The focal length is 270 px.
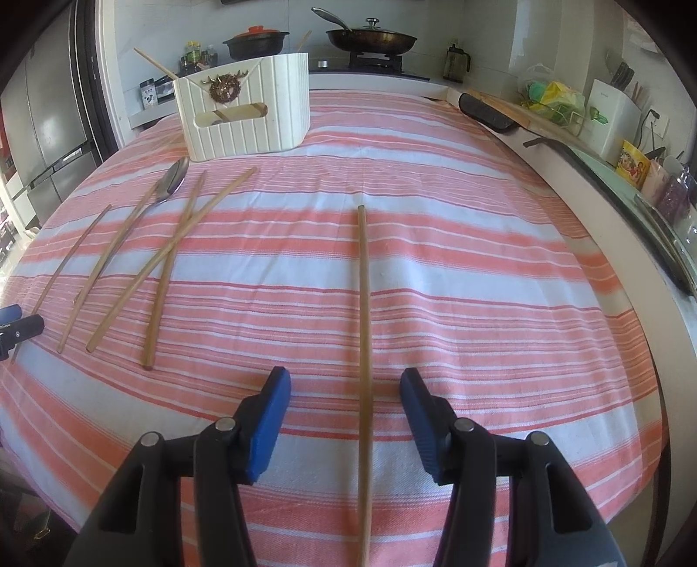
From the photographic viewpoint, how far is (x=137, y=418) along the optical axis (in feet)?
0.328

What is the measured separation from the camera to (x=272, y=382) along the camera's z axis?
100 mm

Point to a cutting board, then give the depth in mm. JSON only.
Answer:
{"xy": [492, 111], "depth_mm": 351}

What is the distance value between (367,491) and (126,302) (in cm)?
19.0

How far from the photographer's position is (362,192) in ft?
0.724

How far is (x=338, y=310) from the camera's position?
0.482 ft

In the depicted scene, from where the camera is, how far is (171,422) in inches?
4.03

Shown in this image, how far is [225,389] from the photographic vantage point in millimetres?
117

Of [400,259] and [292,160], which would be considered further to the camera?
[292,160]

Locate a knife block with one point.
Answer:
[616,109]

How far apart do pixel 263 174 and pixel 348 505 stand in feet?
0.907

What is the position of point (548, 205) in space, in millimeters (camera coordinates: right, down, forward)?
(246, -116, 237)

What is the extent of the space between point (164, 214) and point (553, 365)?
0.336 meters

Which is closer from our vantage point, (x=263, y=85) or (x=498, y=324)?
(x=498, y=324)

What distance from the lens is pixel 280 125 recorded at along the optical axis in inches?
9.96

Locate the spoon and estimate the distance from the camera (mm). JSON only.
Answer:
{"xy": [172, 181], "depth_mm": 225}

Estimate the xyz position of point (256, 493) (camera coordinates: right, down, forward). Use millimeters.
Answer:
(-37, 80, 87)

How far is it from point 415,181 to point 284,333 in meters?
0.195

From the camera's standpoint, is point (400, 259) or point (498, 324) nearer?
point (498, 324)

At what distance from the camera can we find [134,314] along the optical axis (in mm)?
140
